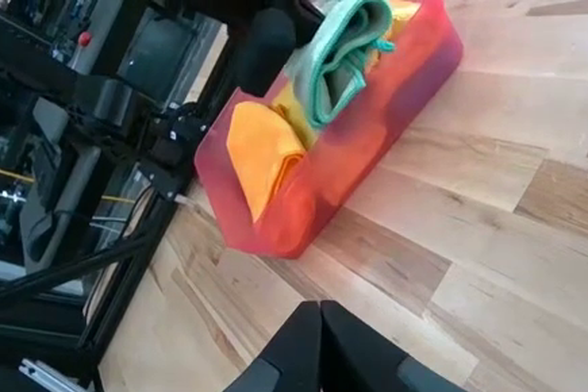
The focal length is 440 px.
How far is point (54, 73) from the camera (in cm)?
52.8
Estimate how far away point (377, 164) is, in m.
0.376
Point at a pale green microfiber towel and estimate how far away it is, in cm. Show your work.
Position in the image: (329, 76)
Endpoints: (314, 39), (363, 74)
Span in the image = √((363 − 314)² + (74 − 39)²) = 60 px
True span ≈ 4.6 cm
Depth = focal length × true span / span in the image = 440 × 4.6 / 60 = 33.7 cm
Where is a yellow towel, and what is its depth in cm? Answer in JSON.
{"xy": [265, 148], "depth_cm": 40.7}
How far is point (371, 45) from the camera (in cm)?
31.1
